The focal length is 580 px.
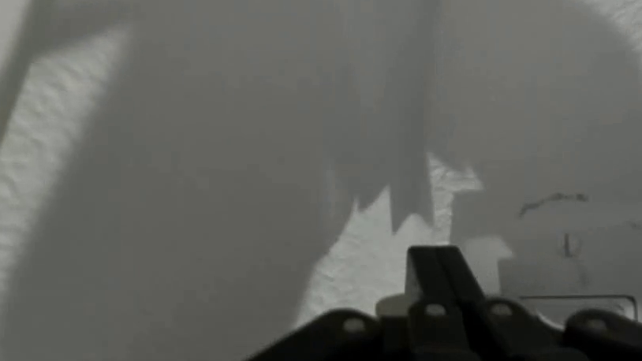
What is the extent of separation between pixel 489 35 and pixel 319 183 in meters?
0.10

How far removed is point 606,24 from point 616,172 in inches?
2.13

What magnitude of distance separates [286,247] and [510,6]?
132 mm

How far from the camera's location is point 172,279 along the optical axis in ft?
0.42

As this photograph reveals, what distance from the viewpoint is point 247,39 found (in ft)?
0.51

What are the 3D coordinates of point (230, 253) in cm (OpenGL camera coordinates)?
(-2.2, -1.8, -14.1)

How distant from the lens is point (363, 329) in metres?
0.12

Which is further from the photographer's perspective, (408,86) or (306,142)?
(408,86)

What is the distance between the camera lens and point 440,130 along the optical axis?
0.717ft

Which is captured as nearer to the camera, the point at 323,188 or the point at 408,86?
the point at 323,188

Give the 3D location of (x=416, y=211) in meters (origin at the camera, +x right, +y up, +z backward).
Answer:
(0.034, -0.011, -0.206)

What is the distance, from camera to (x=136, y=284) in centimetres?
12.0

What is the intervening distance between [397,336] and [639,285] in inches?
2.92

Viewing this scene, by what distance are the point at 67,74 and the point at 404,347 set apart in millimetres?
87

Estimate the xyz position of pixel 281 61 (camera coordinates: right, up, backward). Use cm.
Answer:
(-1.1, 3.3, -16.5)

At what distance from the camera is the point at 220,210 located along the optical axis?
5.55 inches

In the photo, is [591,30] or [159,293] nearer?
[159,293]

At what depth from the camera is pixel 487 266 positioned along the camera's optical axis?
182mm

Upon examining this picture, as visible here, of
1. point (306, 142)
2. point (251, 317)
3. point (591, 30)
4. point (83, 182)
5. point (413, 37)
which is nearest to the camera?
point (83, 182)

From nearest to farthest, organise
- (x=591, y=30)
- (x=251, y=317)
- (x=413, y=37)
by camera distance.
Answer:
1. (x=251, y=317)
2. (x=591, y=30)
3. (x=413, y=37)

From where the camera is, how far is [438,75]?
0.23m

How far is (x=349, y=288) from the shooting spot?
6.80 inches

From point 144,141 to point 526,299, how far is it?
11.5 centimetres
